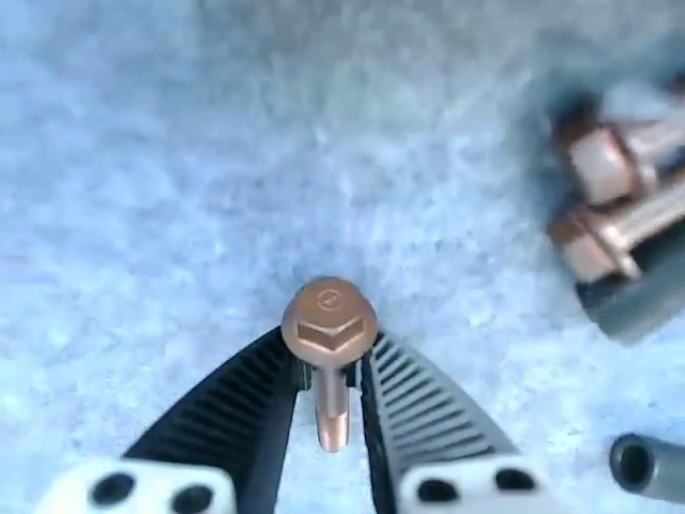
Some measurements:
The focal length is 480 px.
the copper bolt at <328, 319> depth estimate	104 mm
the spot at pixel <310, 300> vs the spot at pixel <105, 474> closest	The spot at pixel <105, 474>
farther one between the spot at pixel <668, 421> and the spot at pixel <501, 251>	The spot at pixel <668, 421>
